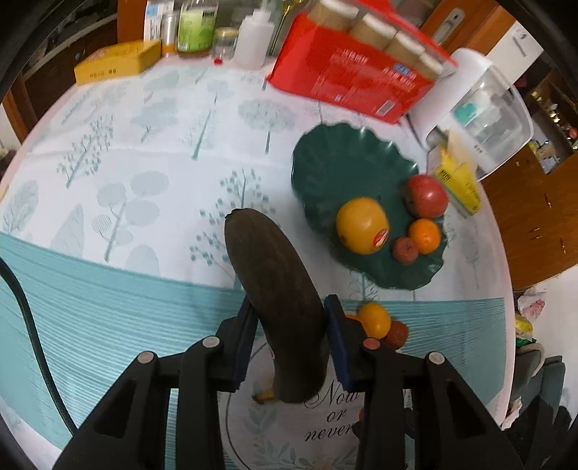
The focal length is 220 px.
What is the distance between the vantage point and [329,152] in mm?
267

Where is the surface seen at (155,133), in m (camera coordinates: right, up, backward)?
(-0.165, 0.139, -0.215)

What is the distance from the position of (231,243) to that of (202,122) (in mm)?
220

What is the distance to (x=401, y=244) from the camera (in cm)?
22.6

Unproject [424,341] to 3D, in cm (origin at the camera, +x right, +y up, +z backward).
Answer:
(17.2, -12.1, -22.2)

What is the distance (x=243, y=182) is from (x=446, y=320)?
0.326 metres

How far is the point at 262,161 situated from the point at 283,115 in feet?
0.352

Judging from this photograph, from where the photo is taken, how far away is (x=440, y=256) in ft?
0.815

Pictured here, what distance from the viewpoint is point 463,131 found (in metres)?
0.303

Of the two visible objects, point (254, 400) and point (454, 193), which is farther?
point (454, 193)

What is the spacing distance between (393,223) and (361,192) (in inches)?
2.33

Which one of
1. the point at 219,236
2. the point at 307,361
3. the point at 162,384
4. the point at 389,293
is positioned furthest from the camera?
the point at 389,293

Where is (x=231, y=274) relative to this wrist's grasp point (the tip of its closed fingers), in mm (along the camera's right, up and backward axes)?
(-49, 10, -57)

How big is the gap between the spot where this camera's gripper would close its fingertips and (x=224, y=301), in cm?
7.2

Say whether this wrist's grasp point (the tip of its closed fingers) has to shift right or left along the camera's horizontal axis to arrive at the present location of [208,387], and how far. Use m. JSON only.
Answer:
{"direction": "left", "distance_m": 0.025}

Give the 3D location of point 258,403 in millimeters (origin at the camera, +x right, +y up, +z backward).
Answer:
(-24, -133, -152)

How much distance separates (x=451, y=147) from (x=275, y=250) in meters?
0.425

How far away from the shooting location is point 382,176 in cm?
29.1

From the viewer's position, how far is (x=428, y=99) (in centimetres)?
34.0

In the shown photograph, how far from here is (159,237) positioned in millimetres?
178

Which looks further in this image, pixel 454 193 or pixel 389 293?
pixel 454 193

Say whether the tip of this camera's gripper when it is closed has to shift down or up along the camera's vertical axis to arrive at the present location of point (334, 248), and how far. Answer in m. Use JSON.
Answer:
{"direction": "up", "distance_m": 0.032}

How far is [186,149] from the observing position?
219 mm

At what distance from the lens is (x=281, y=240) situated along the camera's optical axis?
0.112 m

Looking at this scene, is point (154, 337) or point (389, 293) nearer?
point (154, 337)

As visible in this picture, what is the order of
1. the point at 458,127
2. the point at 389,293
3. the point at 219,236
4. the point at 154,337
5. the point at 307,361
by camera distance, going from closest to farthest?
1. the point at 307,361
2. the point at 154,337
3. the point at 219,236
4. the point at 389,293
5. the point at 458,127

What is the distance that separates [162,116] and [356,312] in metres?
0.340
